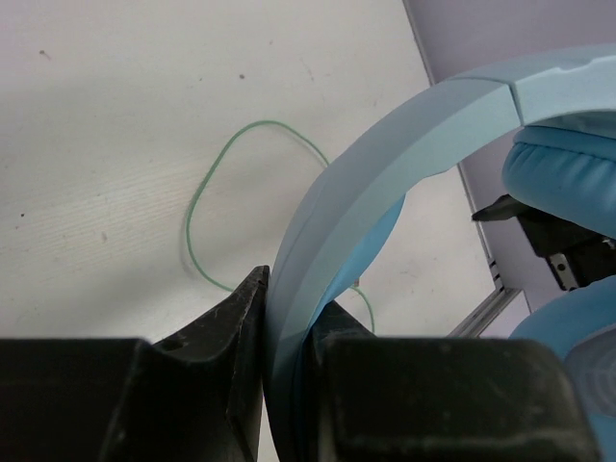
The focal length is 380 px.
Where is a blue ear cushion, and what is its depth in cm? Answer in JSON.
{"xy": [559, 170], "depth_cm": 10.3}
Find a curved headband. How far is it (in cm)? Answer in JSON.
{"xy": [460, 115], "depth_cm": 7.7}
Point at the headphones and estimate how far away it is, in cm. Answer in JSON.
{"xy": [556, 93], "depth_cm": 7.7}
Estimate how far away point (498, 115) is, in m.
0.08
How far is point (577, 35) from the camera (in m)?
0.57
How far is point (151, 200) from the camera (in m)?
0.39
